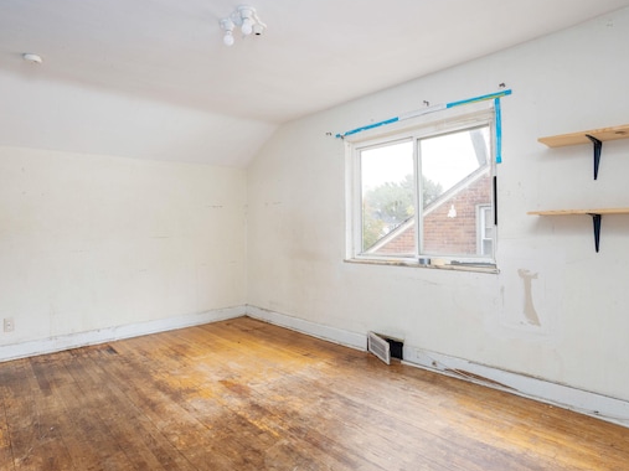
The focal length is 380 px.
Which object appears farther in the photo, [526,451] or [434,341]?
[434,341]

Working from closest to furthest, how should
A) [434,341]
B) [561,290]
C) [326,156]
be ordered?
[561,290] < [434,341] < [326,156]

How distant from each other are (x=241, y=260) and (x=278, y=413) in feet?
9.85

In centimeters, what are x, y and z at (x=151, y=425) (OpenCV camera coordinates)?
(-103, 120, 238)

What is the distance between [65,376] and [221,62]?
2.92 metres

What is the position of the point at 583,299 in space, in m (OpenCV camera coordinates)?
(1.76, 0.42, 2.65)

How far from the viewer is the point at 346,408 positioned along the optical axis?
8.75 ft

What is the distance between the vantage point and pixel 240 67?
3.00 metres

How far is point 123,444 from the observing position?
217cm

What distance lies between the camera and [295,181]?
461 cm

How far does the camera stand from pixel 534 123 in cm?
282

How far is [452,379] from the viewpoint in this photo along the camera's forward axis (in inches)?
126

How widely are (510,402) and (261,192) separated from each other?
11.8 ft

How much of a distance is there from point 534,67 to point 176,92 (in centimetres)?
292

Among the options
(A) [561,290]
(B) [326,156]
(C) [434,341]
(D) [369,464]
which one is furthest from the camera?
(B) [326,156]

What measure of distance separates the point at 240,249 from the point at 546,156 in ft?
12.4

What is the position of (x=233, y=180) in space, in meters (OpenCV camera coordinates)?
(-1.14, -0.77, 5.25)

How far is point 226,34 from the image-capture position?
236 centimetres

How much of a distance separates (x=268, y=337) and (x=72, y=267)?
2236mm

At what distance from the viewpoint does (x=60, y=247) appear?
378 cm

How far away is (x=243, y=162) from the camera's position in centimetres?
524

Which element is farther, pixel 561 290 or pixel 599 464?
pixel 561 290

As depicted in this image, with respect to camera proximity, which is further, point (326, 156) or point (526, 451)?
point (326, 156)
